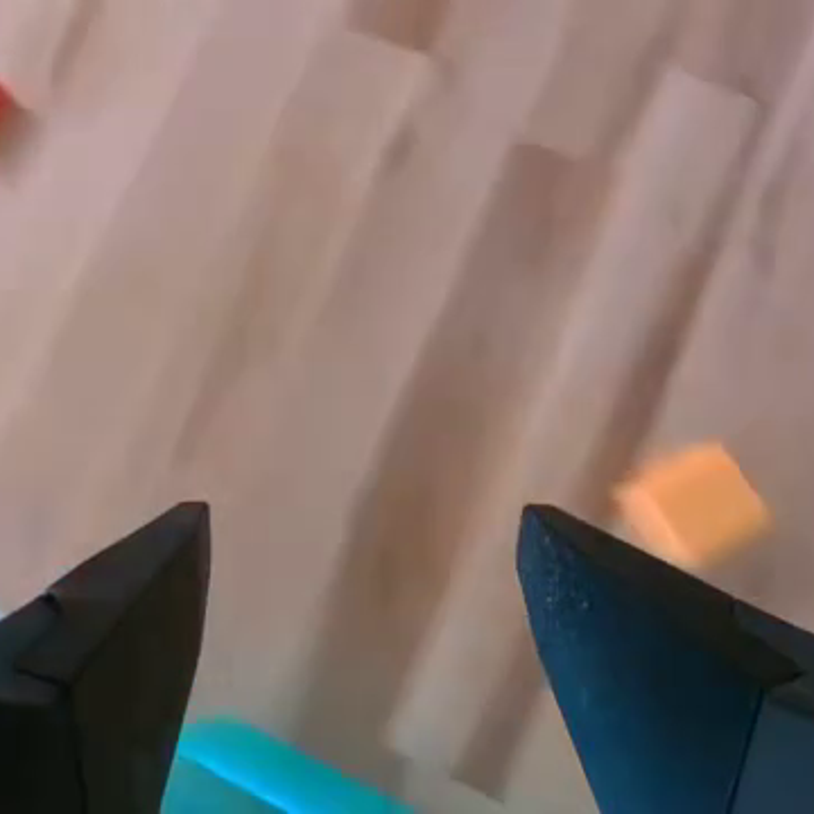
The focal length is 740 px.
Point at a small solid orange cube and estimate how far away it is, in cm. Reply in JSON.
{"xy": [695, 509], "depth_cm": 23.5}
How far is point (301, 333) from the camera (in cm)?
28.1
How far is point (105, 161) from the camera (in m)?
0.296
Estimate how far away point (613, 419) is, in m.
0.269
